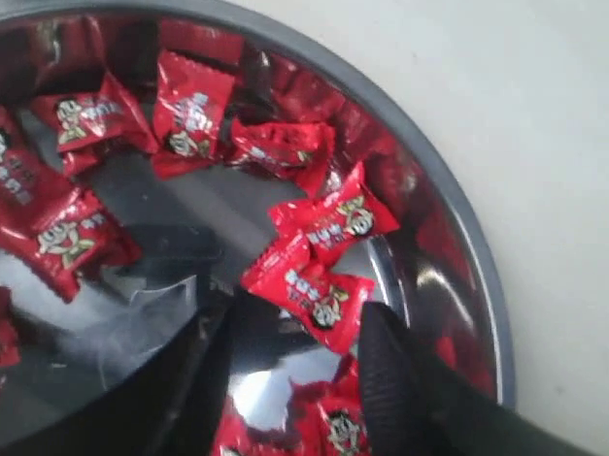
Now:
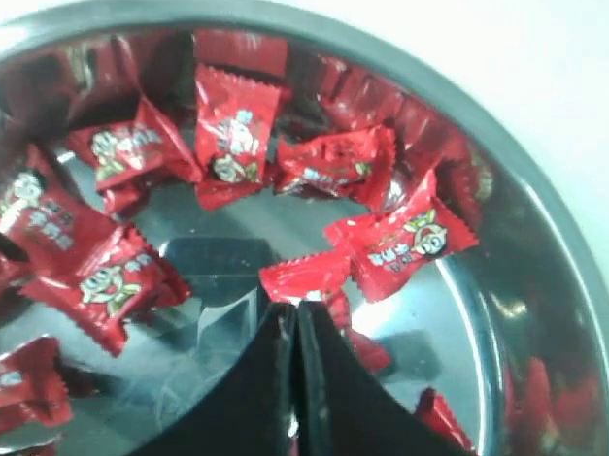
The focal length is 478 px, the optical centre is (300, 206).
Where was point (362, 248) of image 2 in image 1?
[301, 228]
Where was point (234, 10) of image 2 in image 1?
[197, 2]
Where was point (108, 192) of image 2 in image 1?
[69, 155]
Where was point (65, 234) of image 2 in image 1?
[25, 189]
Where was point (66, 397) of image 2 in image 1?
[14, 341]
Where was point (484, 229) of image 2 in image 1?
[405, 218]
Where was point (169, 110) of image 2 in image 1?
[131, 85]
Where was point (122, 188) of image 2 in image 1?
[83, 152]
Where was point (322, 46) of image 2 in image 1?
[275, 43]
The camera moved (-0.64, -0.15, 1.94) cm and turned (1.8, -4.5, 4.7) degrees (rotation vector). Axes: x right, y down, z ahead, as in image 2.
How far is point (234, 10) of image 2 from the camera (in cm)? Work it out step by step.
Same point in image 1: (197, 2)
Lens distortion: small
Without the rotation = (197, 2) rotated by (-1.8, 4.5, -4.7) degrees = (221, 30)
Parallax in y = 30 - 10 = 20 px
Pixels from centre = 30 - 206 = -176 px
Depth = (focal length · move down - pixels from centre · move ahead) / parallax = (478 · (-0.15) - (-176) · 1.94) / 20 = (-71.7 - (-341.44)) / 20 = 269.74 / 20 = 13.5 cm
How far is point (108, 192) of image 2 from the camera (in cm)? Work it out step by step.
Same point in image 1: (69, 155)
Lens distortion: small
Without the rotation = (69, 155) rotated by (-1.8, 4.5, -4.7) degrees = (111, 188)
Parallax in y = 188 - 192 = -4 px, too small to triangulate
Estimated depth ≈ 14.6 cm
